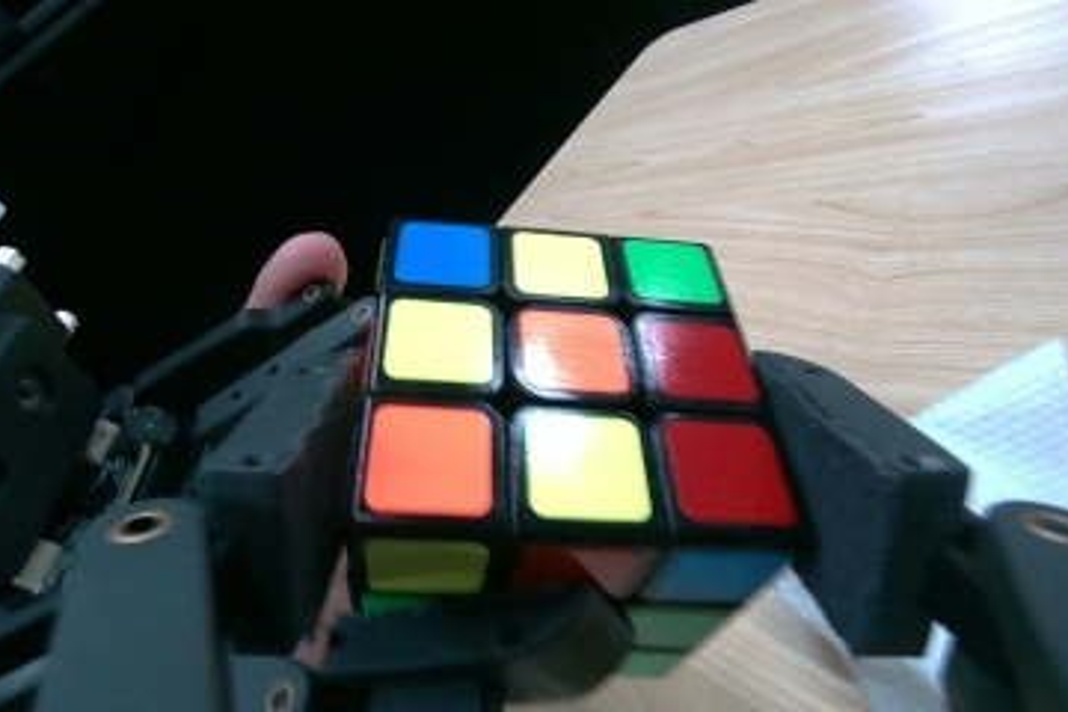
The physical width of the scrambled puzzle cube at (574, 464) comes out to 5.4 cm.
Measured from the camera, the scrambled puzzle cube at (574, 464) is 7.8 cm away.
